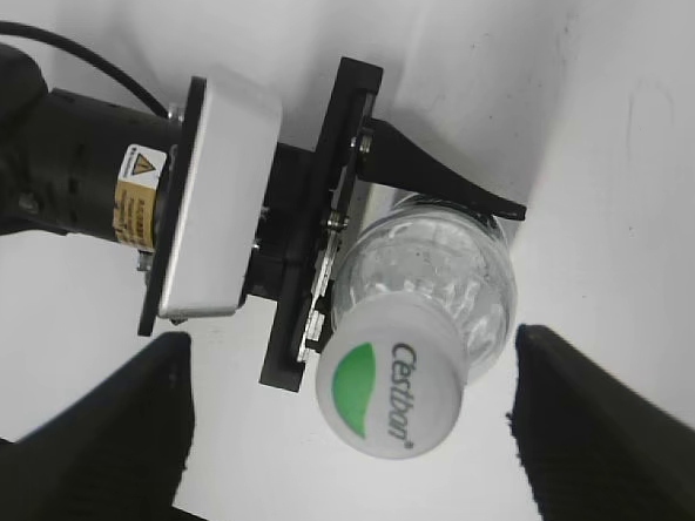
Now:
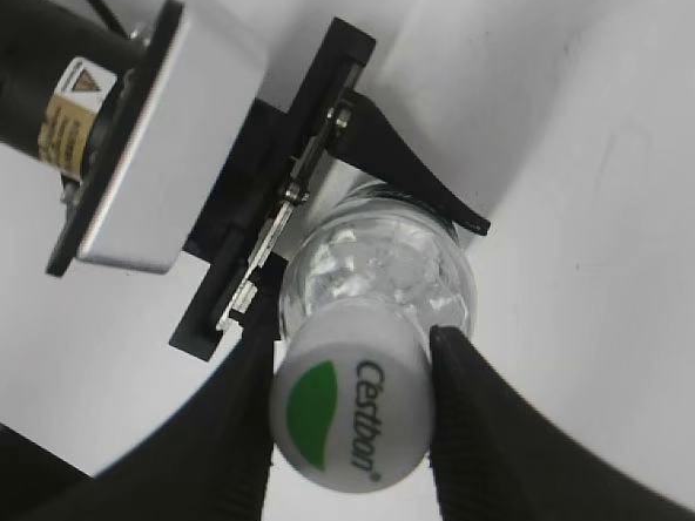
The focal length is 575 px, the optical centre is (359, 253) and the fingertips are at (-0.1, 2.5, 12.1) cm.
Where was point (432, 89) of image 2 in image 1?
[447, 99]
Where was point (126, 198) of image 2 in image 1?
[187, 254]
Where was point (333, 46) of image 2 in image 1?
[345, 83]
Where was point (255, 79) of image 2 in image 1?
[274, 128]
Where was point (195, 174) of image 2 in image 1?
[237, 220]
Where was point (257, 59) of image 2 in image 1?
[273, 111]
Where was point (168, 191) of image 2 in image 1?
[219, 240]
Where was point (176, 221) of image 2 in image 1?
[233, 265]
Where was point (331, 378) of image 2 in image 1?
[370, 359]
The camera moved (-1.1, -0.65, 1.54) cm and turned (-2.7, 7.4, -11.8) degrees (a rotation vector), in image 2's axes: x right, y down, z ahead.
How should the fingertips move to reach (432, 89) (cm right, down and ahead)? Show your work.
Same point in image 1: (447, 99)
Lens distortion: small
Without the rotation = (447, 99) rotated by (2.7, -7.4, 11.8) degrees = (405, 86)
Disparity in x = 405 - 432 = -27 px
Pixels from centre = 405 - 359 = 46 px
Depth = (focal length * move right - pixels from centre * move ahead) / disparity = (575 * (-1.1) - 46 * 1.54) / (-27) = (-632.5 - 70.84) / (-27) = -703.34 / (-27) = 26.0 cm
Right of the camera = (x - centre x) * depth / focal length = (432 - 359) * 26.0 / 575 = 3.3 cm
Down from the camera = (y - centre y) * depth / focal length = (89 - 253) * 26.0 / 575 = -7.4 cm
Offset = (right, down, depth) - fingertips = (3.3, -7.4, 26.0) - (-0.1, 2.5, 12.1) = (3.4, -9.9, 13.9) cm
If I closed now, would that point be between the fingertips? no
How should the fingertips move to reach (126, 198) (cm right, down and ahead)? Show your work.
Same point in image 1: (187, 254)
Lens distortion: small
Without the rotation = (187, 254) rotated by (2.7, -7.4, 11.8) degrees = (109, 182)
Disparity in x = 109 - 126 = -17 px
Pixels from centre = 109 - 359 = -250 px
Depth = (focal length * move right - pixels from centre * move ahead) / disparity = (575 * (-1.1) - (-250) * 1.54) / (-17) = (-632.5 - (-385)) / (-17) = -247.5 / (-17) = 14.6 cm
Right of the camera = (x - centre x) * depth / focal length = (126 - 359) * 14.6 / 575 = -5.9 cm
Down from the camera = (y - centre y) * depth / focal length = (198 - 253) * 14.6 / 575 = -1.4 cm
Offset = (right, down, depth) - fingertips = (-5.9, -1.4, 14.6) - (-0.1, 2.5, 12.1) = (-5.8, -3.9, 2.5) cm
If I closed now, would that point be between the fingertips? no
